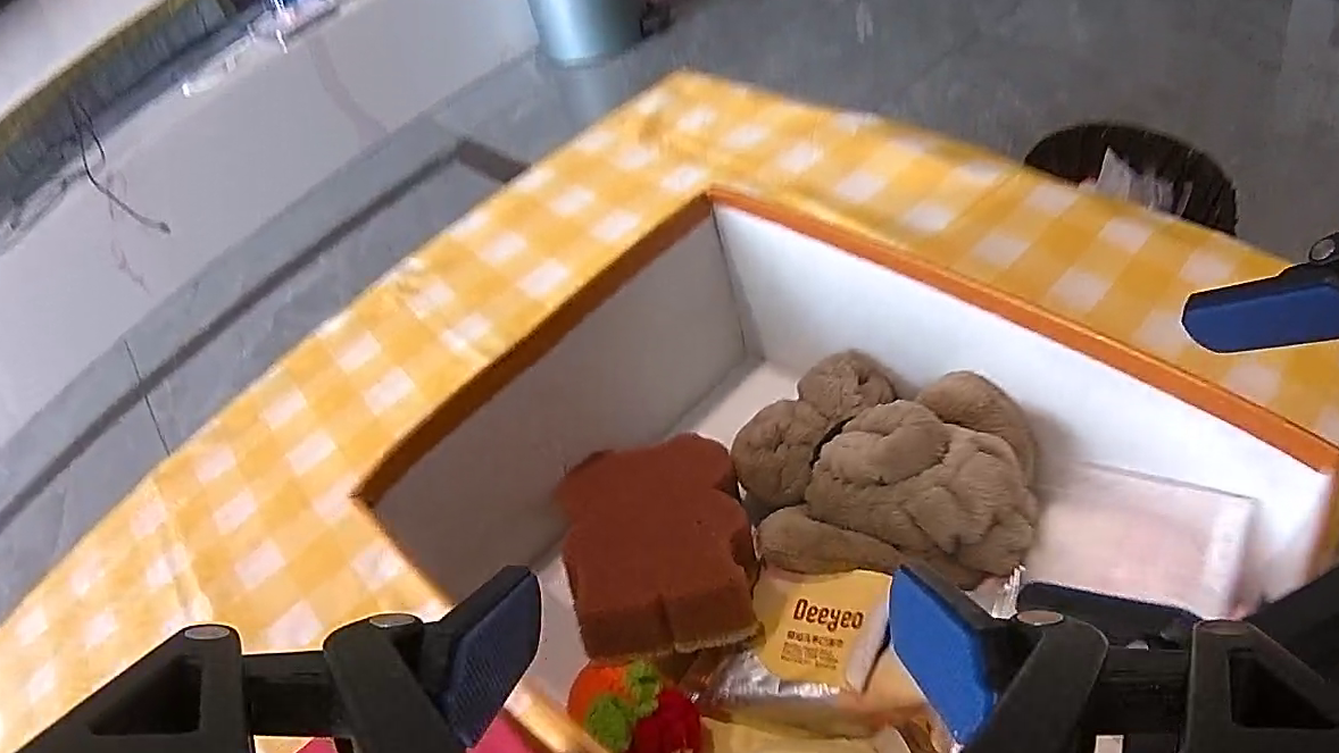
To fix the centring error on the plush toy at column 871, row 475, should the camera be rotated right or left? right
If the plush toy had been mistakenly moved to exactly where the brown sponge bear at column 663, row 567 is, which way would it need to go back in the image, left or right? right
